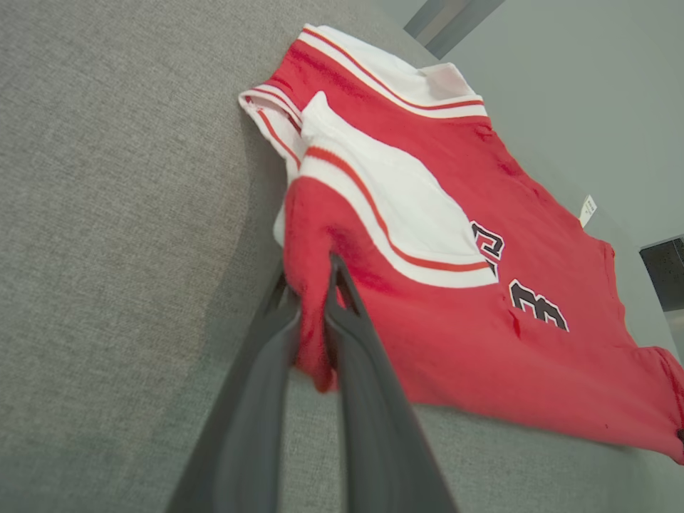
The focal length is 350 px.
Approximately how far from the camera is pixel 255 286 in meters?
0.157

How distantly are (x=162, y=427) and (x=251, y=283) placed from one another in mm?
66

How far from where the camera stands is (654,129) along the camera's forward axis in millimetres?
773

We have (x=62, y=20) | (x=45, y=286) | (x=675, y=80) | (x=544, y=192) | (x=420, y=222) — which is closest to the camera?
(x=45, y=286)

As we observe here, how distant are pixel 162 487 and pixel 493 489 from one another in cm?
18.9

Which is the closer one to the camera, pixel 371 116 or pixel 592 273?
pixel 371 116

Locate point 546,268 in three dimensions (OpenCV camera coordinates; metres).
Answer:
(0.177, 0.011, 0.322)

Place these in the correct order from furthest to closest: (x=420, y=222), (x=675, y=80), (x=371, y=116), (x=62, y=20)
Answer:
1. (x=675, y=80)
2. (x=371, y=116)
3. (x=420, y=222)
4. (x=62, y=20)

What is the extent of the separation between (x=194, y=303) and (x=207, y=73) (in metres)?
0.122

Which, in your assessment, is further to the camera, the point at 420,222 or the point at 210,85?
the point at 420,222

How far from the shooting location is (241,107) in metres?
0.179

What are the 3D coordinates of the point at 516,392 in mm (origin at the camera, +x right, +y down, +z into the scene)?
(104, 82, 221)

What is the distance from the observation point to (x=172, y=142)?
0.151 metres

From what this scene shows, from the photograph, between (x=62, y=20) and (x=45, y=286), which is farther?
(x=62, y=20)

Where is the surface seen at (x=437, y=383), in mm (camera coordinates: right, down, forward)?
(49, 65, 187)

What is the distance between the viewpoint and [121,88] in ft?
0.471

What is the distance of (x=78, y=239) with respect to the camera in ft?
0.394

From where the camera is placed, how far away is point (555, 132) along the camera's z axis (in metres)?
0.796

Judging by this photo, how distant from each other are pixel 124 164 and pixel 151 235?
33mm

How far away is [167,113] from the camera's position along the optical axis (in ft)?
0.502

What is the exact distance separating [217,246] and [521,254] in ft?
0.833

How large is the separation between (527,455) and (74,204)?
0.963 ft

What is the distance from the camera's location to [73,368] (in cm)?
11.2
